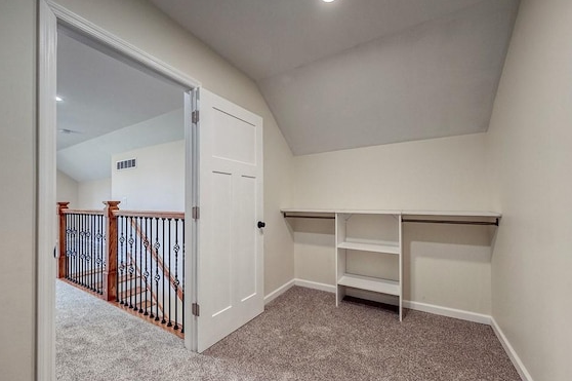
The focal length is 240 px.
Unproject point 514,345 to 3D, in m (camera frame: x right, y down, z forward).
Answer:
(1.61, 1.09, 1.67)

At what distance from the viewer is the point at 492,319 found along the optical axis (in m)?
2.12

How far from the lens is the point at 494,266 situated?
6.92 feet

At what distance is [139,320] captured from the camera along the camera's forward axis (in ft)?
7.70

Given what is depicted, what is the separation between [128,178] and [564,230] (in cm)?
575

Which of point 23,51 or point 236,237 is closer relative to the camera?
point 23,51

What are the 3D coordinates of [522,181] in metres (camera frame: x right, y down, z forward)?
(1.56, -0.06, 1.60)

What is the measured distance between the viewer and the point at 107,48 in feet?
4.79

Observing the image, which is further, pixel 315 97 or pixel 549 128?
pixel 315 97

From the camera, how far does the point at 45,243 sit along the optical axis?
112cm

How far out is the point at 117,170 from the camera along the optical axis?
4992mm

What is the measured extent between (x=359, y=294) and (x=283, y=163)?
1814 millimetres

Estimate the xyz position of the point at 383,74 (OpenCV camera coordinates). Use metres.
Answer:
(0.88, -1.04, 2.21)

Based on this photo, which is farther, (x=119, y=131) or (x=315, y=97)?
(x=119, y=131)

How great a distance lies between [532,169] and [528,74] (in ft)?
1.95

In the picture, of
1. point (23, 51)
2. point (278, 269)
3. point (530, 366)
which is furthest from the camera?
point (278, 269)

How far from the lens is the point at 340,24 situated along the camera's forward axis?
1.85 metres

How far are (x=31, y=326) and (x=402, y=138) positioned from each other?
3085 millimetres

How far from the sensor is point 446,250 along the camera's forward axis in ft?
7.91

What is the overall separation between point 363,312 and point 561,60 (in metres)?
2.32

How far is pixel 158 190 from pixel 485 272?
185 inches

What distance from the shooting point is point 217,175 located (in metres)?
2.04

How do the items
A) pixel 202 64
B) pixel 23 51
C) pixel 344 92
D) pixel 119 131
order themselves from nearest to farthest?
1. pixel 23 51
2. pixel 202 64
3. pixel 344 92
4. pixel 119 131
